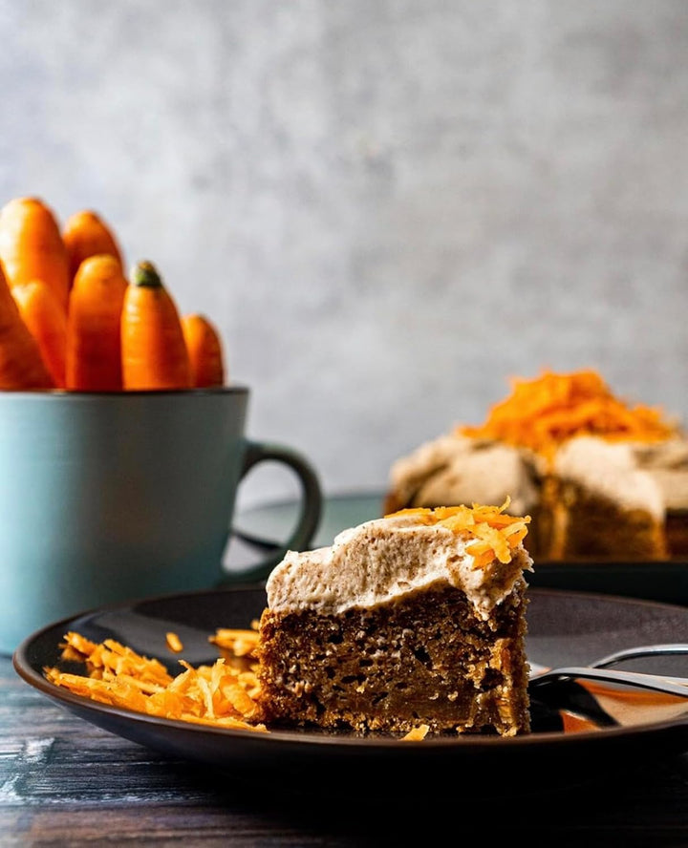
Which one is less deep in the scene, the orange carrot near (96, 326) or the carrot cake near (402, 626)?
The carrot cake.
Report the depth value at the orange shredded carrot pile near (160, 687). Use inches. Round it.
17 inches.
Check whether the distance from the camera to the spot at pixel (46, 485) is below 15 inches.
No.
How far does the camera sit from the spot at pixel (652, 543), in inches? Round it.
30 inches.
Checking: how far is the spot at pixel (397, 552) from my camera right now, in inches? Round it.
17 inches.
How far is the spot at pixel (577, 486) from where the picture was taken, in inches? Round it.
31 inches.
